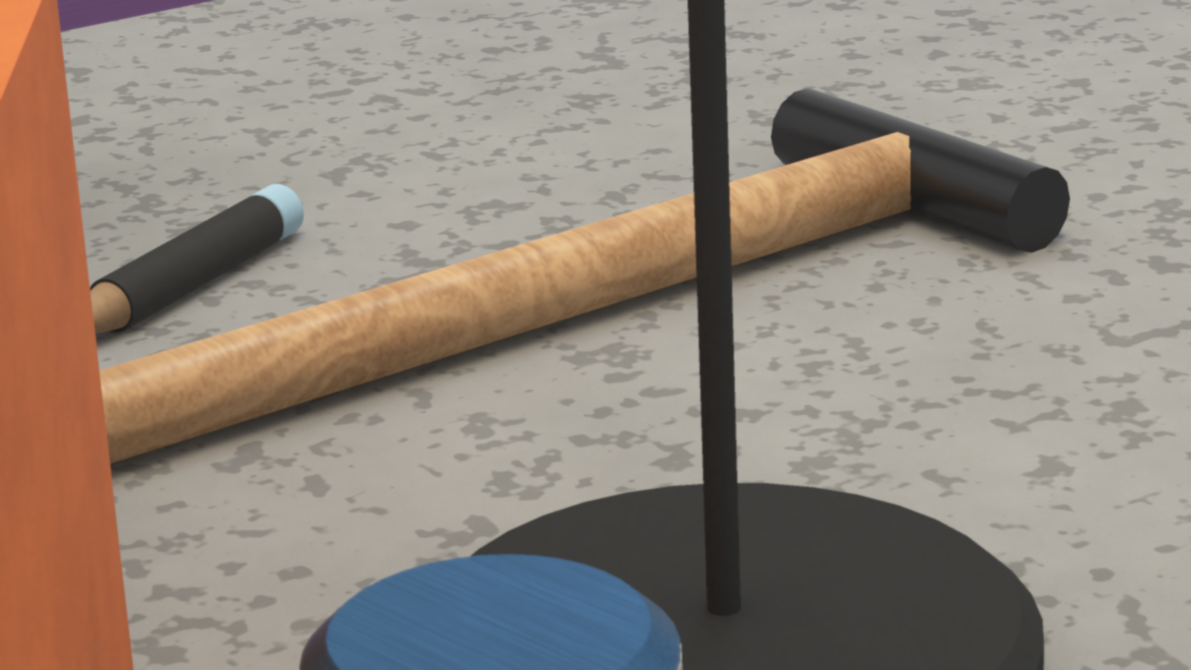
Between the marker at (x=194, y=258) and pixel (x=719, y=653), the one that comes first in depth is pixel (x=719, y=653).
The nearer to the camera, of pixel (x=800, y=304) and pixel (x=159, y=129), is pixel (x=800, y=304).
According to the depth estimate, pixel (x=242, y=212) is 92.9 cm from the camera.
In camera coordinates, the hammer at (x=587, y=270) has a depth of 86.6 cm.
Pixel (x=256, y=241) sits 93.0 cm from the camera.
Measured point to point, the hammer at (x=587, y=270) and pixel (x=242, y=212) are 12.6 cm apart.
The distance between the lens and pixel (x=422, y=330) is 83.5 cm.
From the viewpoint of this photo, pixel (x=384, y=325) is 82.8 cm away.
